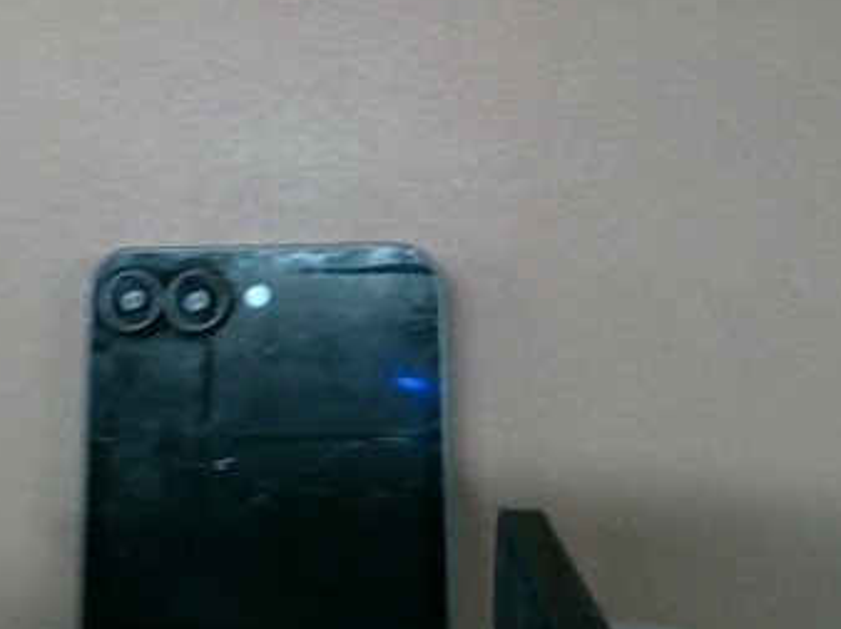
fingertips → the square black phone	2.8 cm.
